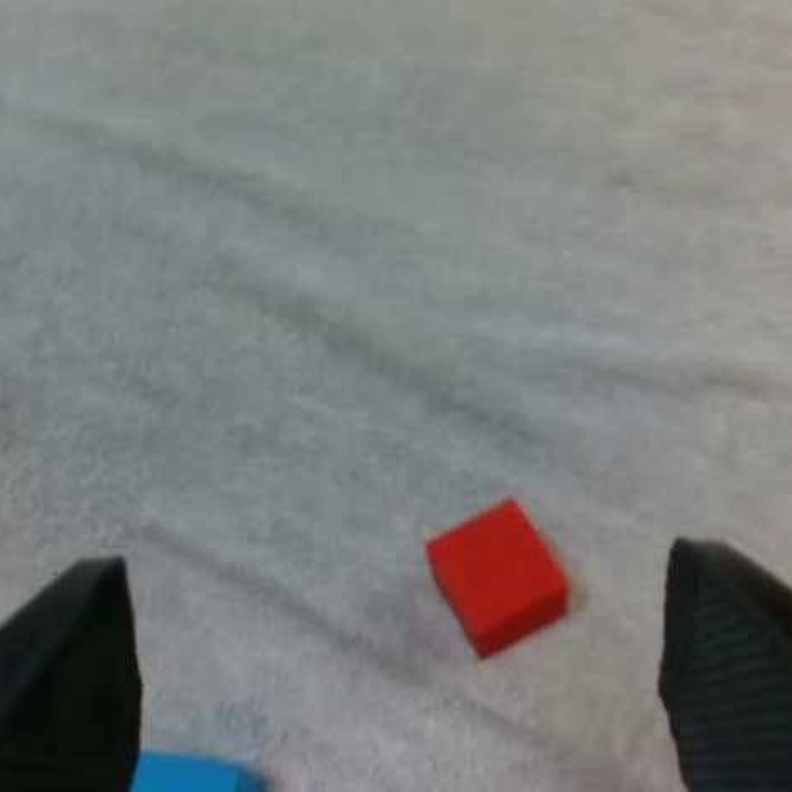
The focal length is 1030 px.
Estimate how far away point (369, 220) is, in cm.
49.4
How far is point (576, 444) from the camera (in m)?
0.42
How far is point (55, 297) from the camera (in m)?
0.50
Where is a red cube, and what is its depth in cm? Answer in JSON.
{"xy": [503, 584], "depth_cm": 36.4}
